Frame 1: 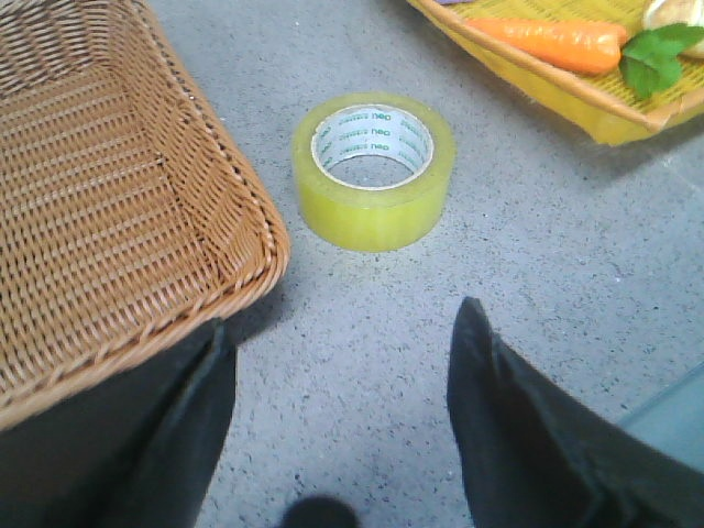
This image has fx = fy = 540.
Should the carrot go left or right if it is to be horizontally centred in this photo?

left

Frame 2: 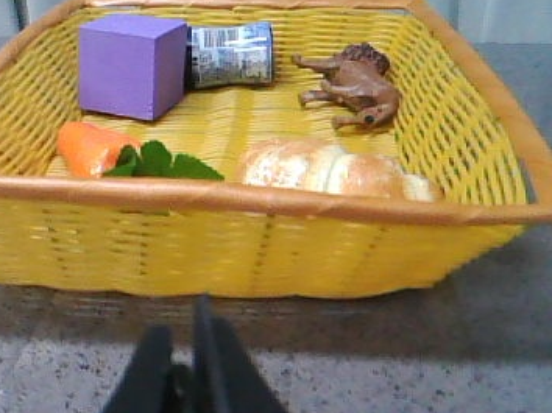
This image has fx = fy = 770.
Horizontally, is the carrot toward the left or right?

left

